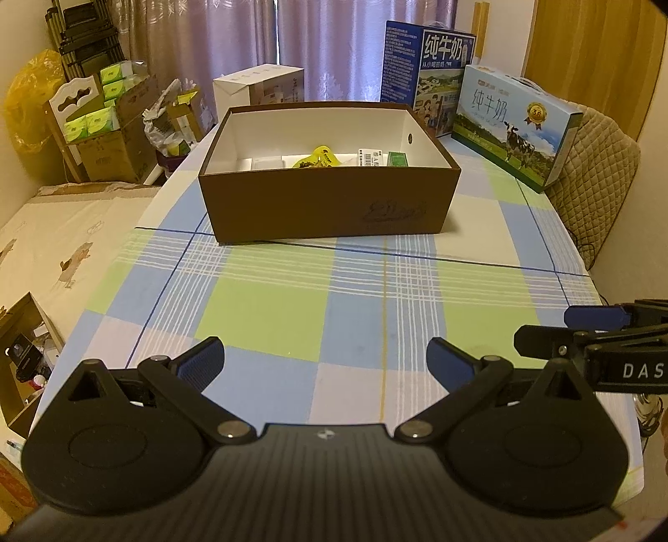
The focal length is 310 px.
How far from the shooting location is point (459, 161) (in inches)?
24.30

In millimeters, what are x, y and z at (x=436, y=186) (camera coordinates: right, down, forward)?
(148, -105, 388)

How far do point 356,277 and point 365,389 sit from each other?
0.495 ft

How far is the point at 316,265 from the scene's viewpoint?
41.5cm

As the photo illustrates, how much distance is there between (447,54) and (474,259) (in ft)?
1.469

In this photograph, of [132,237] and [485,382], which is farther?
[132,237]

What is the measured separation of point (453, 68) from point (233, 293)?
644 millimetres

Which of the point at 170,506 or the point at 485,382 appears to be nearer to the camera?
the point at 170,506

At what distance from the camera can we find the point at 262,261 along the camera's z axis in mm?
418

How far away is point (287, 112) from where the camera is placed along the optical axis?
523 mm

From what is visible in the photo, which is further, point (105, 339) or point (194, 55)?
point (194, 55)

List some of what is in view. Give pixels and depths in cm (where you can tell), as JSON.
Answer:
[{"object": "open brown cardboard box", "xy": [330, 204], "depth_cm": 40.0}, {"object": "small green box", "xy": [398, 159]}, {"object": "barcode label", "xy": [370, 157], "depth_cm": 46.0}, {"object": "white box", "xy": [259, 88], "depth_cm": 58.0}, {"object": "checked tablecloth", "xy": [267, 309], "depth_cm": 36.5}, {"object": "yellow packet", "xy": [318, 157], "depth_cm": 56.6}]

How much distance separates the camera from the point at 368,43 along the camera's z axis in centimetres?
122.2

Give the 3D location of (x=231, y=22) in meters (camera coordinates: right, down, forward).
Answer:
(-0.480, -1.231, 1.170)

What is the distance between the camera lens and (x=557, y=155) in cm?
48.2

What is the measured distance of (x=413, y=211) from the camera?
421mm

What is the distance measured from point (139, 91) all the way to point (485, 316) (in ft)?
4.576

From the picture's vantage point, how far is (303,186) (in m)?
0.374
